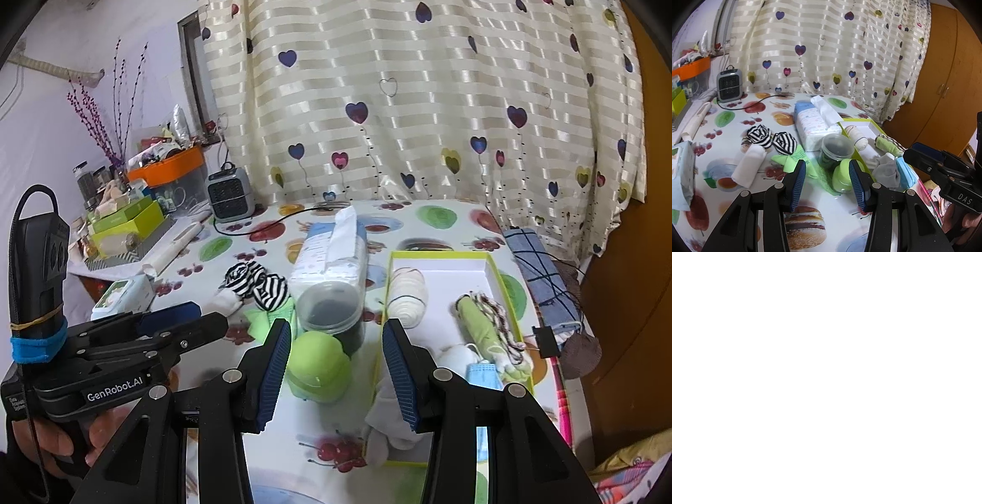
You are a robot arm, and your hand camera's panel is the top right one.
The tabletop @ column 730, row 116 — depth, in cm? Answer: 30.7 cm
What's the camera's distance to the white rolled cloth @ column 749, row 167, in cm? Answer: 19.1 cm
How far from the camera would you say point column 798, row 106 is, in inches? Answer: 12.9 in
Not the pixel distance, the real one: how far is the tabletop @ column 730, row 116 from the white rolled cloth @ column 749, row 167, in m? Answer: 0.245 m
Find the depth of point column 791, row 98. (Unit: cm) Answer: 48.6 cm
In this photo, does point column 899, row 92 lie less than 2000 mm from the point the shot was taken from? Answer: yes
